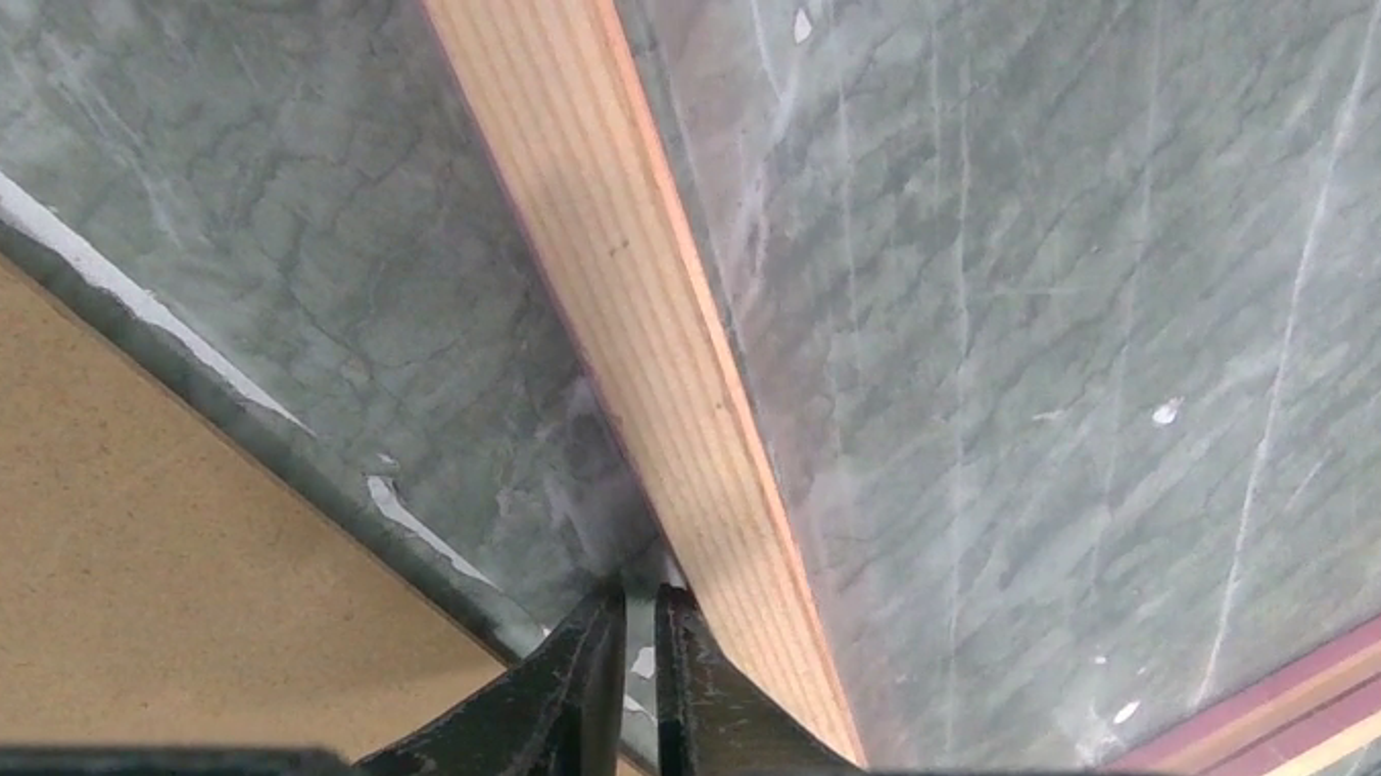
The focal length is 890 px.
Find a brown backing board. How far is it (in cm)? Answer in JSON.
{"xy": [540, 60], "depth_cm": 9.8}
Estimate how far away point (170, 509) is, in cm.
11.5
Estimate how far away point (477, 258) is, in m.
0.114
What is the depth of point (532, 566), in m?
0.143
